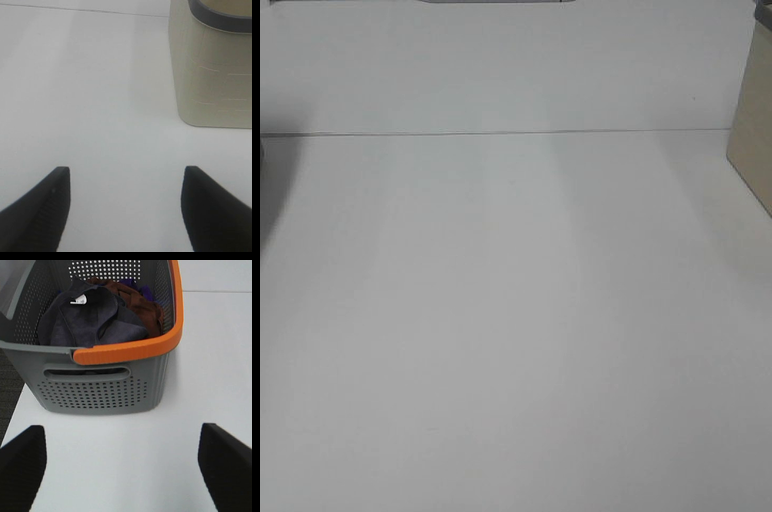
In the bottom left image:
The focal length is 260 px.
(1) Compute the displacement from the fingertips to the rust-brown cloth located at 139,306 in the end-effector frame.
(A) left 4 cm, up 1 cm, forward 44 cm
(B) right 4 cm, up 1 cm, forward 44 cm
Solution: B
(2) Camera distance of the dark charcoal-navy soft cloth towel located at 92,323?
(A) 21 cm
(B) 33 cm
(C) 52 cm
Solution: C
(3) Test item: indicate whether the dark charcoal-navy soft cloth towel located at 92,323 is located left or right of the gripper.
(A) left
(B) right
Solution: A
